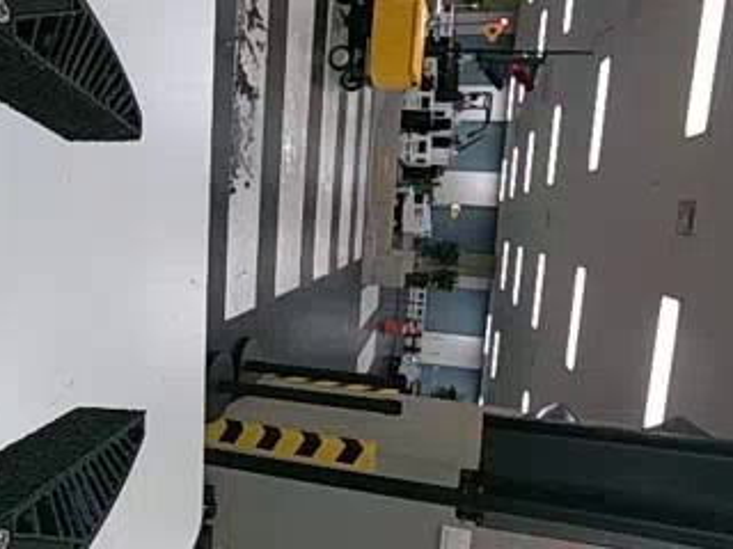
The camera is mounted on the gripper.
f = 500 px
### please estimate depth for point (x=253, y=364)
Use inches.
around 104.7 in

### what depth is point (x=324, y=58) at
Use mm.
around 3775 mm

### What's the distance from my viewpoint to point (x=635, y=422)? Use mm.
around 4205 mm

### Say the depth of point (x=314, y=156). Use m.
around 3.761 m

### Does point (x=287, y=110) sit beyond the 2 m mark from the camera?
yes

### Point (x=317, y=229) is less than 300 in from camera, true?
yes

